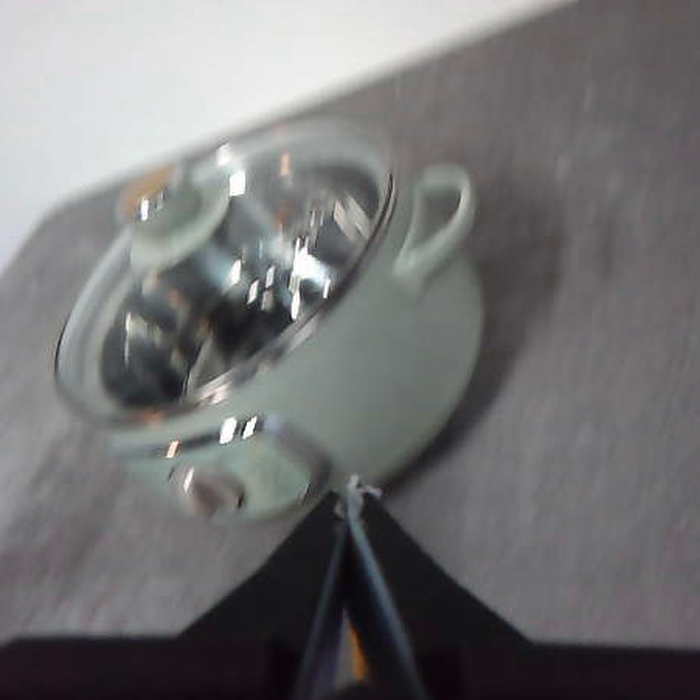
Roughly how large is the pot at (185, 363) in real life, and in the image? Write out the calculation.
Actual size ≈ 23.0 cm
Edge pixels: (206, 516), (349, 126)
Apparent size = √((349 − 206)² + (516 − 126)²) = 415 px
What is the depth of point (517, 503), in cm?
36.6
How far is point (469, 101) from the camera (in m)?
0.625
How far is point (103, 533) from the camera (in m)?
0.537
